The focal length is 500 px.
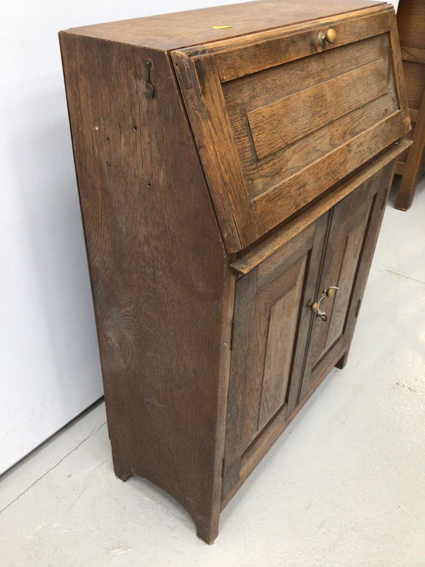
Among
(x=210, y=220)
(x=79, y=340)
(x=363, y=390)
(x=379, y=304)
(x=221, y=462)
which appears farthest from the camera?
(x=379, y=304)

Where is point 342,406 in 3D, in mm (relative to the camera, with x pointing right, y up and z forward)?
(512, -482, 1954)

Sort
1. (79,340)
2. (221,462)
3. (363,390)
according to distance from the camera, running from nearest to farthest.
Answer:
(221,462) < (79,340) < (363,390)

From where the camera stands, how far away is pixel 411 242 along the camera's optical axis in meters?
3.06

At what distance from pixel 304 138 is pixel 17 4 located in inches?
28.6

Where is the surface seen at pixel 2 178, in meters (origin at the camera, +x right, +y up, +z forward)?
(-0.53, 0.27, 1.26)

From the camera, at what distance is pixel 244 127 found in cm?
93

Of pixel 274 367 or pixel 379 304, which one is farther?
pixel 379 304

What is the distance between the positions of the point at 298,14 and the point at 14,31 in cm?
67

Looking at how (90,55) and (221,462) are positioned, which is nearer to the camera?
(90,55)

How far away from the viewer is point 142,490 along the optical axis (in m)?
1.61

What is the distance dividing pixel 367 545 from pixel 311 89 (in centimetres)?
130

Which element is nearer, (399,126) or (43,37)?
(43,37)

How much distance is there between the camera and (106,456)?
1.72 metres

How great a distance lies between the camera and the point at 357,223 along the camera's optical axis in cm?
158

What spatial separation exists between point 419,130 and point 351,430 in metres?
2.12

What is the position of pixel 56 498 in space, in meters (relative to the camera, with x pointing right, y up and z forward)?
(-0.49, -0.68, 1.57)

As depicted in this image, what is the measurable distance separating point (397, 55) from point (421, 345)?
51.6 inches

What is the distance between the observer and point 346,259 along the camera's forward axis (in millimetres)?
1628

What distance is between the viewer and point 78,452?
1.72 meters

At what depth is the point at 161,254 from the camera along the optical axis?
41.4 inches

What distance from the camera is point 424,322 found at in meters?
2.42

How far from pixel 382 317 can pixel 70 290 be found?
155 cm
